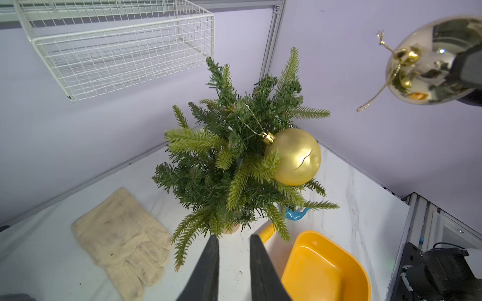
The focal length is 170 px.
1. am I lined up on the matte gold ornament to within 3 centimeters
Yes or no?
No.
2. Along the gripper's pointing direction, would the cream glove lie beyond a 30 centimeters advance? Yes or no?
No.
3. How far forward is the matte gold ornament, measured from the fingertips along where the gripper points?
About 7.8 centimeters.
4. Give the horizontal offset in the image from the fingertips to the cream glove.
It comes to 27.4 centimeters to the left.
